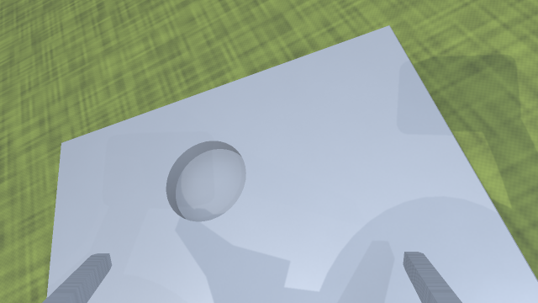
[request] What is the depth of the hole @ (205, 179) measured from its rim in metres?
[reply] About 0.009 metres.
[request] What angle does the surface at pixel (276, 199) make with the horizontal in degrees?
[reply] About 0 deg.
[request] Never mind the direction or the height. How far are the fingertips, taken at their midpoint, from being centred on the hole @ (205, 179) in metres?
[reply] About 0.049 metres.
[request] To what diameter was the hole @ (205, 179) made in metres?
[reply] About 0.039 metres.
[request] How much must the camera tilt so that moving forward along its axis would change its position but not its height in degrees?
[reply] About 60 deg.
